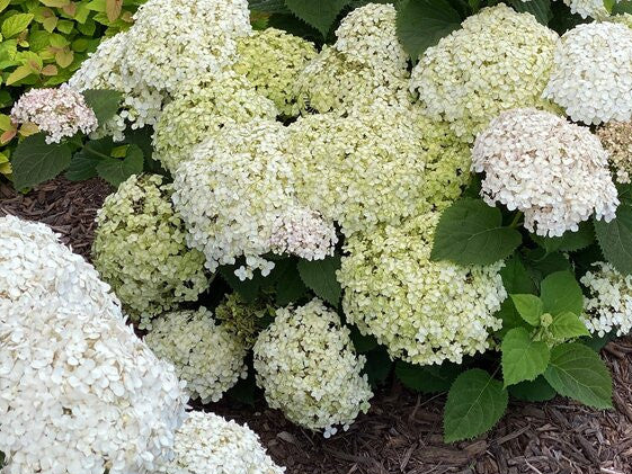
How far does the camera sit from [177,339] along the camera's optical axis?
131 inches

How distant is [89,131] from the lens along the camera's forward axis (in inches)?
130

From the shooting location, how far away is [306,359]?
3117 millimetres

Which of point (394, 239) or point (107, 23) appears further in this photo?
point (107, 23)

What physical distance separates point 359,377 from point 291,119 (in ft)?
2.84

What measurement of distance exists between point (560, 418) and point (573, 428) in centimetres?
5

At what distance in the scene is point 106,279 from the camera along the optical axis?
339 cm

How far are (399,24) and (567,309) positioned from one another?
3.23ft

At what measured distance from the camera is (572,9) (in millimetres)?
3410

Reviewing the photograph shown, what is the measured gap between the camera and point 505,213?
3131mm

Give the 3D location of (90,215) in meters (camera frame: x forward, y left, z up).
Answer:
(4.32, 0.85, 0.08)

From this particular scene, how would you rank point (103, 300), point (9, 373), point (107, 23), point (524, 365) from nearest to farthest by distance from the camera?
point (9, 373) < point (103, 300) < point (524, 365) < point (107, 23)

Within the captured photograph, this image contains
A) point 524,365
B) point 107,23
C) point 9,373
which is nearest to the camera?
point 9,373

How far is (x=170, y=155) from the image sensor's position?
3.37 meters

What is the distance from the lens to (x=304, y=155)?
10.3 feet

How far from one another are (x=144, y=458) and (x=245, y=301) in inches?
58.7

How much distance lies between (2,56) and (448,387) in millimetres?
2209

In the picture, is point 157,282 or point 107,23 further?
point 107,23

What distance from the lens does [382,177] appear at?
3.09 meters

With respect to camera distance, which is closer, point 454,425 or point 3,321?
point 3,321

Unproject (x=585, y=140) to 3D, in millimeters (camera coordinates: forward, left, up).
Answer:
(2859, -691, 248)

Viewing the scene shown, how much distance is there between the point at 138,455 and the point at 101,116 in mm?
1661

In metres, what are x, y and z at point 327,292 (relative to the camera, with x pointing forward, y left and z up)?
(3.08, -0.03, -0.15)
